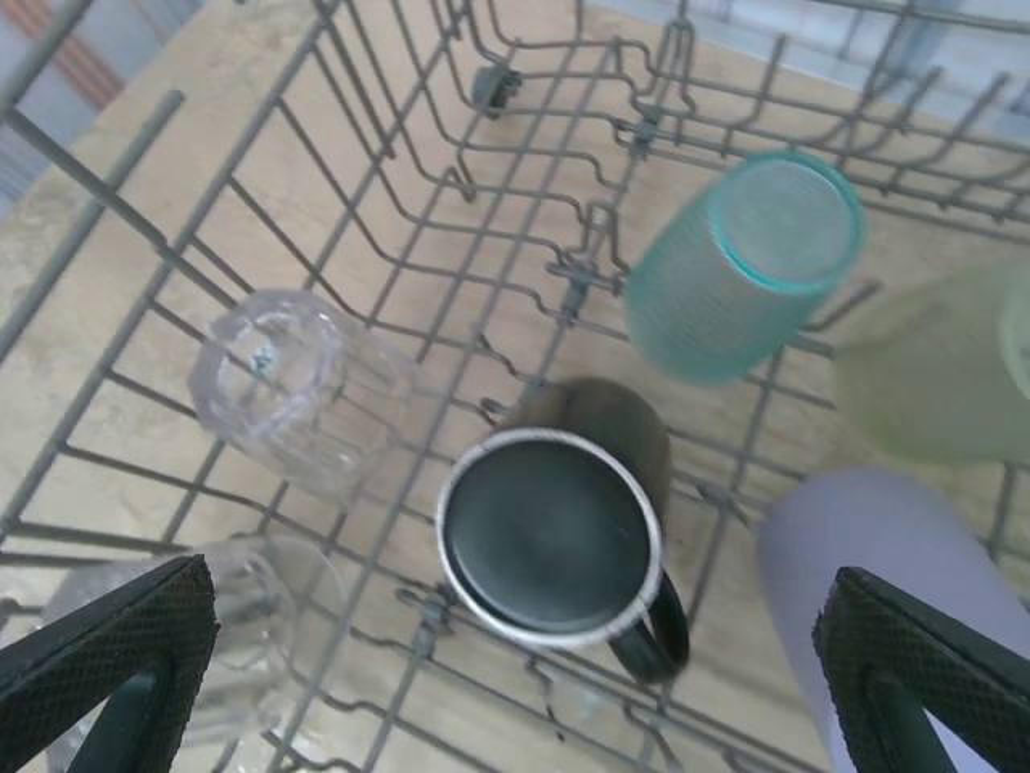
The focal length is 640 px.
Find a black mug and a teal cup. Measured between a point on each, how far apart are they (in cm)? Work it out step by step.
Black mug: pixel (556, 532), depth ≈ 22.5 cm
Teal cup: pixel (741, 266), depth ≈ 21.6 cm
Difference across the image ≈ 11.2 cm
Depth difference = 22.5 − 21.6 = 0.9 cm
Distance = √(difference across the image² + depth difference²) = √(11.2² + 0.9²) = 11.2 cm
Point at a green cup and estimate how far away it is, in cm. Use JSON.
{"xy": [942, 379], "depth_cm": 21.4}
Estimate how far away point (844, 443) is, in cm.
32.9
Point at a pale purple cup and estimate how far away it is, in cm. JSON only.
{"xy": [853, 529], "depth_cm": 21.9}
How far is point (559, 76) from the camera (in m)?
0.428
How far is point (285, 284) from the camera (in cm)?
41.7
